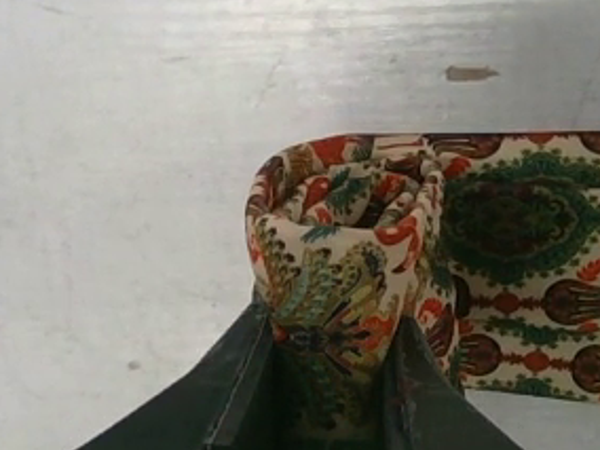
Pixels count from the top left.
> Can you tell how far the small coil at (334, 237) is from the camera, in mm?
Approx. 117 mm.
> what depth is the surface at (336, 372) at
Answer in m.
Approx. 0.110 m.
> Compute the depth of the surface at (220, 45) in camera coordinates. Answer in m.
Approx. 0.214 m.
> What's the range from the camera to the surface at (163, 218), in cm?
Approx. 22.8 cm.
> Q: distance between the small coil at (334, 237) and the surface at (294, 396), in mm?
Approx. 25 mm.
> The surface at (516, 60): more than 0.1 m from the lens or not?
Yes.
